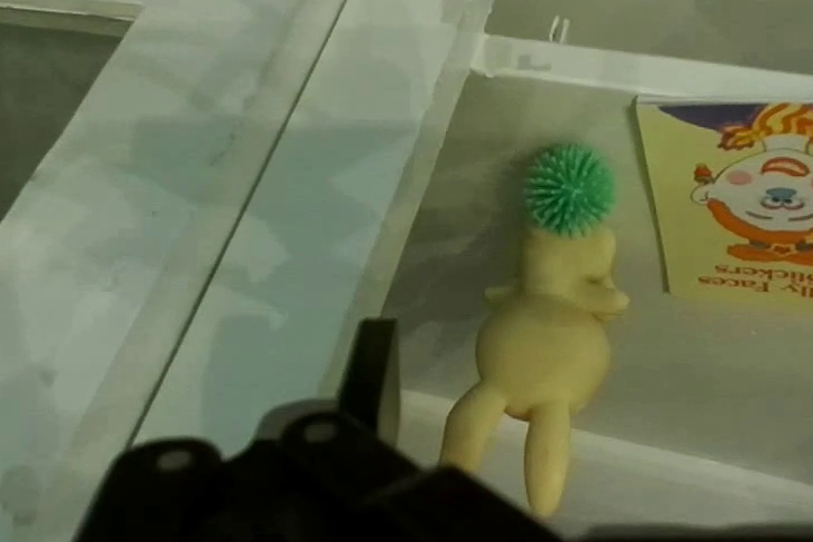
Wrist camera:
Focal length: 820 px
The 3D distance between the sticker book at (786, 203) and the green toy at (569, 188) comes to 9.0 centimeters.
